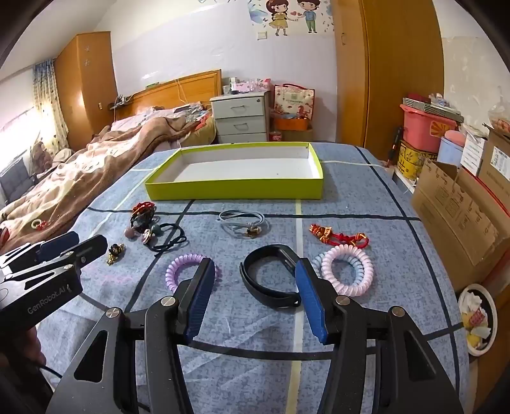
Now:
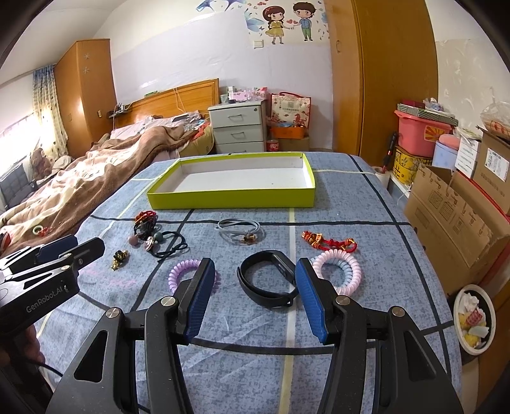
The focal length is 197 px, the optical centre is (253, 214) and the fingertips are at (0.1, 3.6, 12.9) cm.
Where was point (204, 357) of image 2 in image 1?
[203, 362]
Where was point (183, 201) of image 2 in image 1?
[183, 191]
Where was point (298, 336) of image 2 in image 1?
[306, 340]
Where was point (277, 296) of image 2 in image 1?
[283, 296]
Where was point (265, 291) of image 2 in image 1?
[271, 290]
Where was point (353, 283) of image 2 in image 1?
[365, 282]
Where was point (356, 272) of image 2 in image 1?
[367, 270]
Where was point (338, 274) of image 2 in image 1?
[349, 271]
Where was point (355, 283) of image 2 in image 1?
[367, 282]
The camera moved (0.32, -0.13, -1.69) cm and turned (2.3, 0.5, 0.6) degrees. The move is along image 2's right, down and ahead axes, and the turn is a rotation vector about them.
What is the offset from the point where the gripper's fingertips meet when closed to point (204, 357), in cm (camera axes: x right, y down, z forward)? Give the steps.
In image 1: (203, 362)
Lens distortion: noticeable, but triangulation still works here
With the camera's turn undone = (203, 362) rotated by (-2.3, -0.5, -0.6) degrees = (201, 376)
Parallax in y = 376 - 357 = 19 px
Pixels from centre = 376 - 214 = 162 px
Depth = (focal length * move down - pixels from centre * move ahead) / parallax = (197 * (-0.13) - 162 * (-1.69)) / 19 = (-25.61 - (-273.78)) / 19 = 248.17 / 19 = 13.1 cm
Right of the camera: about -4.2 cm
Down from the camera: about 12.3 cm
Offset = (right, down, depth) - fingertips = (-4.2, 12.3, 13.1) - (0.1, 3.6, 12.9) = (-4.3, 8.7, 0.2) cm
Between the fingers? no
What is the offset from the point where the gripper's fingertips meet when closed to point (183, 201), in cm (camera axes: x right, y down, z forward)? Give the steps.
In image 1: (183, 191)
Lens distortion: small
With the camera's turn undone = (183, 191) rotated by (-2.3, -0.5, -0.6) degrees = (181, 200)
Parallax in x = 181 - 183 = -2 px, too small to triangulate
Depth by eye: about 29.6 cm
Right of the camera: about -11.0 cm
Down from the camera: about -2.0 cm
Offset = (right, down, depth) - fingertips = (-11.0, -2.0, 29.6) - (0.1, 3.6, 12.9) = (-11.1, -5.6, 16.7) cm
Between the fingers? no
